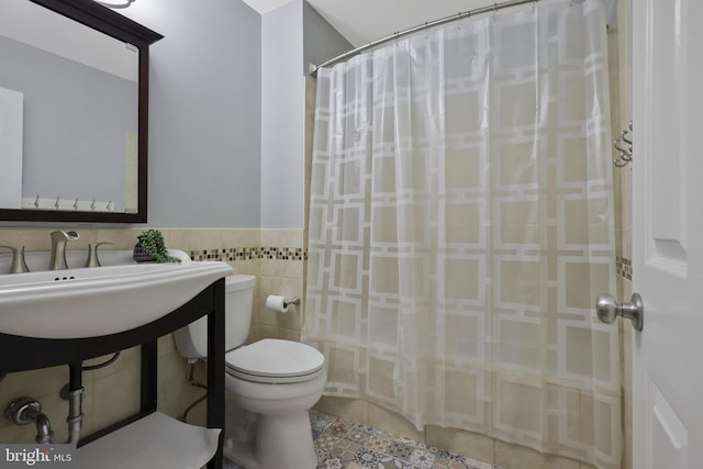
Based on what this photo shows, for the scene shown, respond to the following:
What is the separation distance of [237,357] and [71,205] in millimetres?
862

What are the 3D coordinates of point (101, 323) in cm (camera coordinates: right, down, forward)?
(-58, 21, 75)

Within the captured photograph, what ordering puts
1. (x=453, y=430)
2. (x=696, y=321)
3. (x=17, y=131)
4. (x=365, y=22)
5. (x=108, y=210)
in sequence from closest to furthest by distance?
(x=696, y=321) → (x=17, y=131) → (x=108, y=210) → (x=453, y=430) → (x=365, y=22)

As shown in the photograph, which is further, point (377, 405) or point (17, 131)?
point (377, 405)

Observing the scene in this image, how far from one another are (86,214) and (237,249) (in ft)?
2.40

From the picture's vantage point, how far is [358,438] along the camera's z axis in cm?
161

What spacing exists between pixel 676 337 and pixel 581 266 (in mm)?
993

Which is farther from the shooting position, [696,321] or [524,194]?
[524,194]

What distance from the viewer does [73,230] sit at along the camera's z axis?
1.19 m

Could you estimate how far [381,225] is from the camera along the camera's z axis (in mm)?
1643

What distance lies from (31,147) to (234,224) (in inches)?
34.5

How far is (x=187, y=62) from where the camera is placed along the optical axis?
158cm

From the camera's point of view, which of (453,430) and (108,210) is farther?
(453,430)

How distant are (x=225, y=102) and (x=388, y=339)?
60.4 inches

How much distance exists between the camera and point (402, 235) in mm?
1547

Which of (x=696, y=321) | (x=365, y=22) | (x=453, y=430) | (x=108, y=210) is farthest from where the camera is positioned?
(x=365, y=22)

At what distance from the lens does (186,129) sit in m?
1.58

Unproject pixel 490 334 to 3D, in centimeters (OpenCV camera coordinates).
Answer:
(60, 43, 141)

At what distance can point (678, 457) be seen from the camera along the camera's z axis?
409 millimetres

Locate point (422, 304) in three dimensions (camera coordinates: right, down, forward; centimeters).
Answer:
(34, 33, 154)

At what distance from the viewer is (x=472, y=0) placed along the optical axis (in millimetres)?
1755

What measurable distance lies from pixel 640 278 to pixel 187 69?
1.87 m

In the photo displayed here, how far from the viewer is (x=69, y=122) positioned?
46.5 inches
